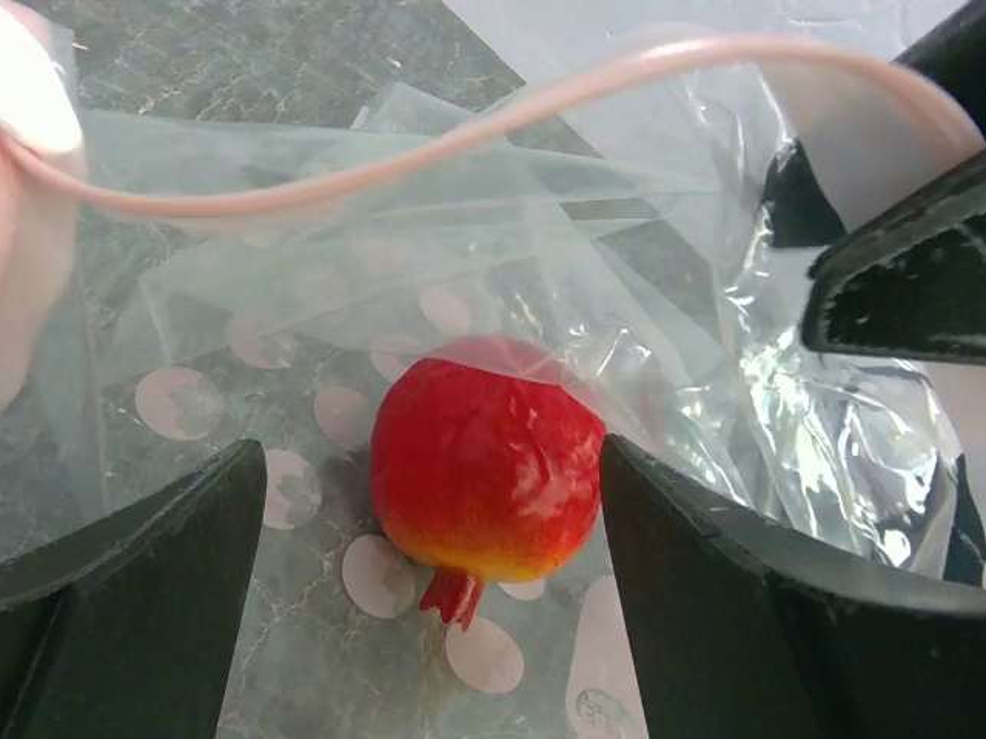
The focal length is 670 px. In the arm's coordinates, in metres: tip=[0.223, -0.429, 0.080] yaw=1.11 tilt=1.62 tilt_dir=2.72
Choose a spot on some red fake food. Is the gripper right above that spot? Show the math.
Red fake food: pixel (486, 439)
Spot straight below the gripper: (306, 575)
Error right in the picture ≈ 0.019 m
Error up in the picture ≈ 0.015 m
Picture right, in the arm's axes = (cos(yaw), sin(yaw)) = (cos(1.11), sin(1.11)) = (0.445, 0.896)
Picture up, in the arm's axes = (-sin(yaw), cos(yaw)) = (-0.896, 0.445)
Move = error right × picture right + error up × picture up = 0.019 × (0.445, 0.896) + 0.015 × (-0.896, 0.445) = (-0.005, 0.024) m
New position = tip + move = (0.223, -0.429) + (-0.005, 0.024) = (0.218, -0.405) m
Distance to move = √((-0.005)² + 0.024²) = 0.025 m
Lined up (within 0.02 m)? 0.025 ≥ 0.02, so no
